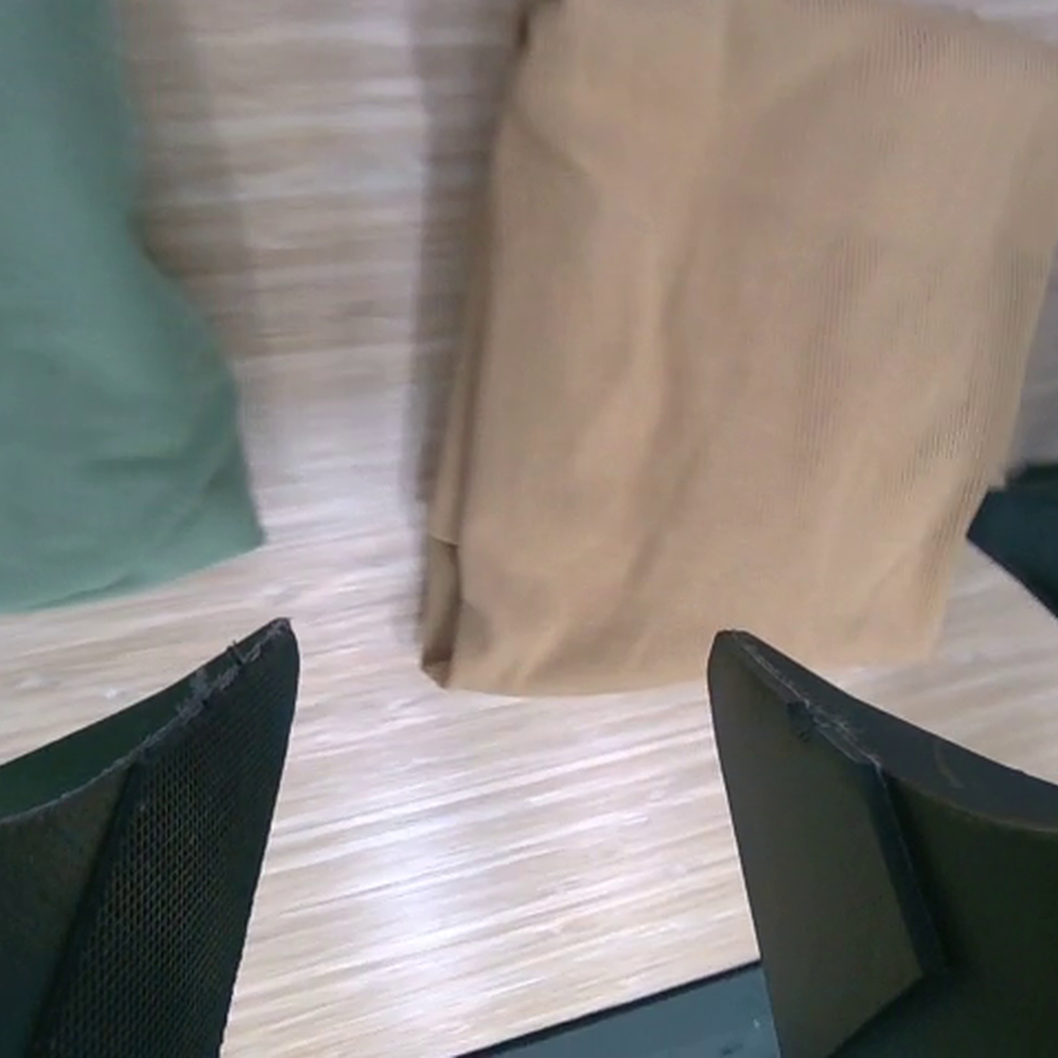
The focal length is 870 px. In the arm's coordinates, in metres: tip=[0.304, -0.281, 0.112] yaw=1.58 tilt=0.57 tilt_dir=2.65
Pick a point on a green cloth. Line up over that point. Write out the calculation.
Green cloth: pixel (29, 402)
Spot straight below the gripper: (407, 471)
Gap right in the picture ≈ -0.081 m
Gap up in the picture ≈ 0.034 m
Picture right, in the arm's axes = (cos(yaw), sin(yaw)) = (cos(1.58), sin(1.58)) = (-0.009, 1.000)
Picture up, in the arm's axes = (-sin(yaw), cos(yaw)) = (-1.000, -0.009)
Move = gap right * picture right + gap up * picture up = -0.081 * (-0.009, 1.000) + 0.034 * (-1.000, -0.009) = (-0.033, -0.081) m
Target = tip + move = (0.304, -0.281) + (-0.033, -0.081) = (0.271, -0.362) m
Distance to move = sqrt((-0.033)^2 + (-0.081)^2) = 0.087 m
Lined up before moving (within 0.02 m)? 0.087 >= 0.02, so no
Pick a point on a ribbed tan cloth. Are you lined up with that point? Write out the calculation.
Ribbed tan cloth: pixel (779, 214)
Spot straight below the gripper: (407, 471)
Gap right in the picture ≈ 0.094 m
Gap up in the picture ≈ 0.066 m
Picture right, in the arm's axes = (cos(yaw), sin(yaw)) = (cos(1.58), sin(1.58)) = (-0.009, 1.000)
Picture up, in the arm's axes = (-sin(yaw), cos(yaw)) = (-1.000, -0.009)
Move = gap right * picture right + gap up * picture up = 0.094 * (-0.009, 1.000) + 0.066 * (-1.000, -0.009) = (-0.067, 0.093) m
Target = tip + move = (0.304, -0.281) + (-0.067, 0.093) = (0.237, -0.188) m
Distance to move = sqrt((-0.067)^2 + 0.093^2) = 0.115 m
Lined up (within 0.02 m)? 0.115 >= 0.02, so no
